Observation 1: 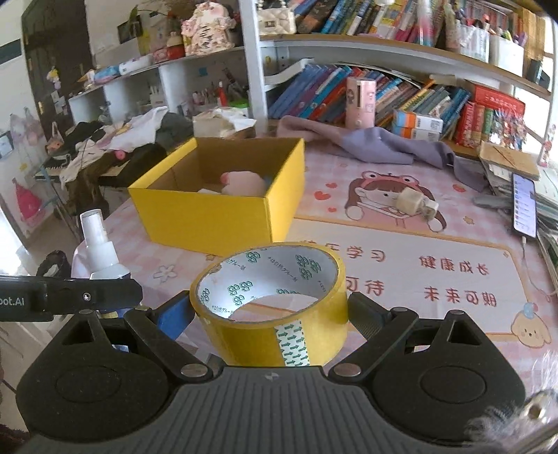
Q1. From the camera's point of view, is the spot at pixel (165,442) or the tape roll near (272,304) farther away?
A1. tape roll near (272,304)

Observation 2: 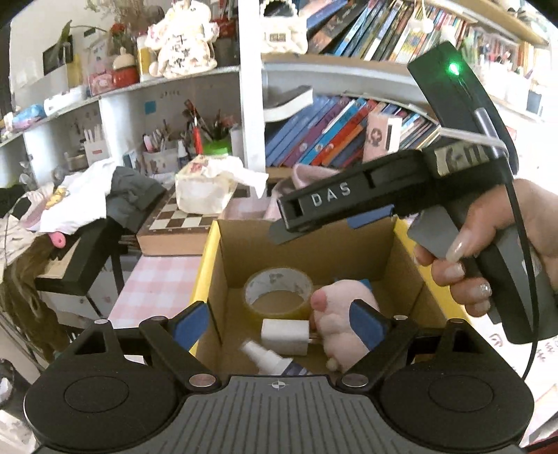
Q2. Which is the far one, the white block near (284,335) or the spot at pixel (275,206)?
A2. spot at pixel (275,206)

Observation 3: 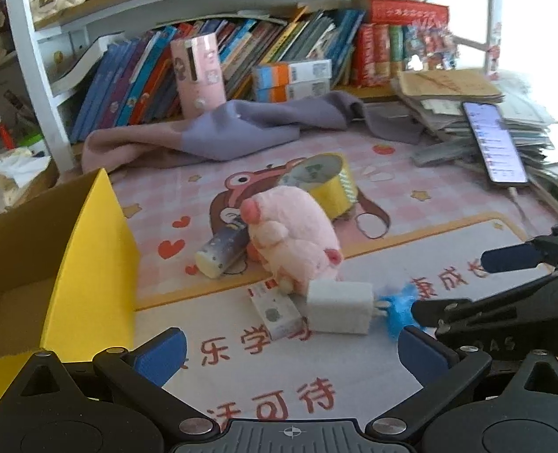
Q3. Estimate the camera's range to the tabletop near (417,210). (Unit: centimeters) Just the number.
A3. 38

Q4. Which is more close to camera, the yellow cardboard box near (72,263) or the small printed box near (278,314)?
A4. yellow cardboard box

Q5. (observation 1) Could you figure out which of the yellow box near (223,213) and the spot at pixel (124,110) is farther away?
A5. spot at pixel (124,110)

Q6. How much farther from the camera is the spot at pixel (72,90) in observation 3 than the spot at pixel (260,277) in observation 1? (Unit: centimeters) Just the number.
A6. 40

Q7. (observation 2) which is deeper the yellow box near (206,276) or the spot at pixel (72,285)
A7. spot at pixel (72,285)

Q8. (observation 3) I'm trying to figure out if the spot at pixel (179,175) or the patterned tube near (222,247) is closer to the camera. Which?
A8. patterned tube near (222,247)

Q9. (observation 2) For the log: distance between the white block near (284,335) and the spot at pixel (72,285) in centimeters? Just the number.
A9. 41

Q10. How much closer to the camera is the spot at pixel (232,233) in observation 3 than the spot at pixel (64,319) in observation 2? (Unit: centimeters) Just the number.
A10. 55

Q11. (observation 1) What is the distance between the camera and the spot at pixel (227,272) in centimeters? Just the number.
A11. 15

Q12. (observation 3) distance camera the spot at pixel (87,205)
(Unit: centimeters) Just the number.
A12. 24

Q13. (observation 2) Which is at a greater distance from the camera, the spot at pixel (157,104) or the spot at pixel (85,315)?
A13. spot at pixel (85,315)

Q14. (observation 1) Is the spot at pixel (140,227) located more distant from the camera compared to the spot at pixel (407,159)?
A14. no

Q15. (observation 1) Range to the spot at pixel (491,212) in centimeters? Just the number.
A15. 43

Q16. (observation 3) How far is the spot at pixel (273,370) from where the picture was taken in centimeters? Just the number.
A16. 24

